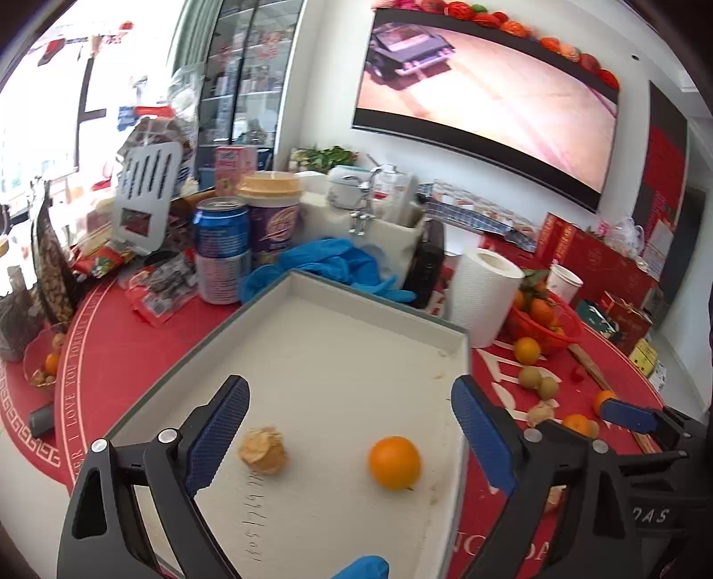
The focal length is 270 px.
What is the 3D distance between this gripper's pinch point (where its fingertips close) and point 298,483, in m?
0.088

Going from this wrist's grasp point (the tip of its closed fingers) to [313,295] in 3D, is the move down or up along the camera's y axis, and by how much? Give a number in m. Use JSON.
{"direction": "up", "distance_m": 0.044}

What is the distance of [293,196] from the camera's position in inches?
11.08

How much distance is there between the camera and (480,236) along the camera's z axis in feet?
4.955

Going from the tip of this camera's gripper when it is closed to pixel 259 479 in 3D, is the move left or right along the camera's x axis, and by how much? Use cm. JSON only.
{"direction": "left", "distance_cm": 5.8}

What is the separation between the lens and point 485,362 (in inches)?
11.13

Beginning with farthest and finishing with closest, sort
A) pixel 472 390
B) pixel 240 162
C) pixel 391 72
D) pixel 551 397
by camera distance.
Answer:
pixel 391 72 → pixel 240 162 → pixel 551 397 → pixel 472 390

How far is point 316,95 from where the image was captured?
1.624 metres

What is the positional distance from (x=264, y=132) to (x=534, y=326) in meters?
2.117

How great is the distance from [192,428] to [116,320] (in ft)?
0.887

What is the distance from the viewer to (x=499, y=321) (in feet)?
0.947

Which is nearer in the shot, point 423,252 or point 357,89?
point 423,252

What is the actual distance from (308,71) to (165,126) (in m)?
1.984

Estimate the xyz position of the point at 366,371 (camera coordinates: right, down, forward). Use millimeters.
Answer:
(15, 61, 243)

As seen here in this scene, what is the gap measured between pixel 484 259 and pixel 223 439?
316 mm

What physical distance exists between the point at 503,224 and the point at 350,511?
1650 millimetres

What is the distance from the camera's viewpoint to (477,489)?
0.156 metres

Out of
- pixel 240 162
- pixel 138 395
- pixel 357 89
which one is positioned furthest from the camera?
pixel 357 89

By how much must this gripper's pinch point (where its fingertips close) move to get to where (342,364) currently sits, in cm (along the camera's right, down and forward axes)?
(-0.7, 2.0, 11.5)

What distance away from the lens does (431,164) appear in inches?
64.63

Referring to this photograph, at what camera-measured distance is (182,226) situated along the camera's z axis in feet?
1.140

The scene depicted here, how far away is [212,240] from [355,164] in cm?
183.1

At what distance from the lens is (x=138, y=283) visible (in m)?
0.254

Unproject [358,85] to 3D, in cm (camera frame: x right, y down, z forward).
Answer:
(6.0, -156.8, 149.6)

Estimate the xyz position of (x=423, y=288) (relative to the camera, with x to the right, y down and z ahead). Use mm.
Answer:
(91, -19, 332)

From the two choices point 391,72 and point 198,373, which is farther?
point 391,72

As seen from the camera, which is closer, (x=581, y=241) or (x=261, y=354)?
(x=261, y=354)
